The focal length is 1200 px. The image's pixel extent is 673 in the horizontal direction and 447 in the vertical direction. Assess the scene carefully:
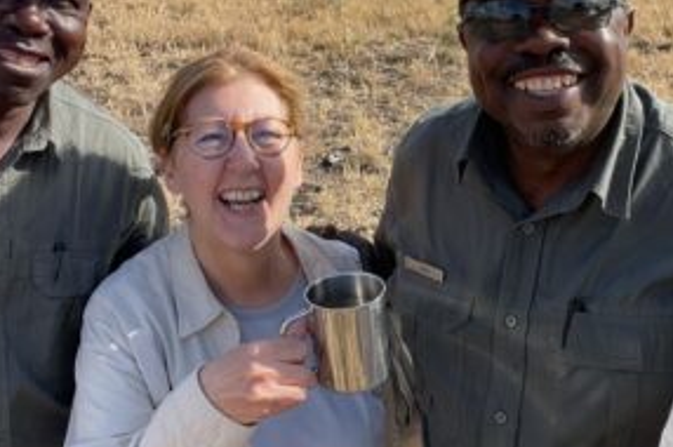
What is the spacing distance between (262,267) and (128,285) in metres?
0.29

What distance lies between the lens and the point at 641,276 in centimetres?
230

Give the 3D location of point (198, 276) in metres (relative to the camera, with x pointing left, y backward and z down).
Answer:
(0.28, -2.48, 0.11)

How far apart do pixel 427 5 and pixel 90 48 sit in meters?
3.85

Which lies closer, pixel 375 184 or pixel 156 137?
pixel 156 137

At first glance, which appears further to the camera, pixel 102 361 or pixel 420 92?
pixel 420 92

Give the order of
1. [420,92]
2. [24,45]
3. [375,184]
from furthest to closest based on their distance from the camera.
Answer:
[420,92], [375,184], [24,45]

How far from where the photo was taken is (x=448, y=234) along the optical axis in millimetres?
2616

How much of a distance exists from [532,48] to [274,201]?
0.62 metres

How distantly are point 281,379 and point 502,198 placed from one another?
2.24ft

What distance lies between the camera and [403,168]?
279 cm

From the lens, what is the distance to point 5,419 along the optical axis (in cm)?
250

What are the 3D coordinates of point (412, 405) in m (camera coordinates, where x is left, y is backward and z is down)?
(-0.17, -2.71, 0.41)

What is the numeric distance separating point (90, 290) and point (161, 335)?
258mm

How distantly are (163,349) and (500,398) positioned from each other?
689mm

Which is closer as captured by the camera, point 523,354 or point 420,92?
point 523,354

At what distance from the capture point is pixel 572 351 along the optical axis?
234 centimetres

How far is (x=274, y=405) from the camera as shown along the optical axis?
208 centimetres

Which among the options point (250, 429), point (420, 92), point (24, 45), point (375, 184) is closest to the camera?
point (250, 429)

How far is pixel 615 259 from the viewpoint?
7.66 feet

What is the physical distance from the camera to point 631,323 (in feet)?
7.54

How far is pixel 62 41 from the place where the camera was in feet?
8.53

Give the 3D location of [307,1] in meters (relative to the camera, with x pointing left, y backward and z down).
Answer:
(0.33, -13.57, -2.53)
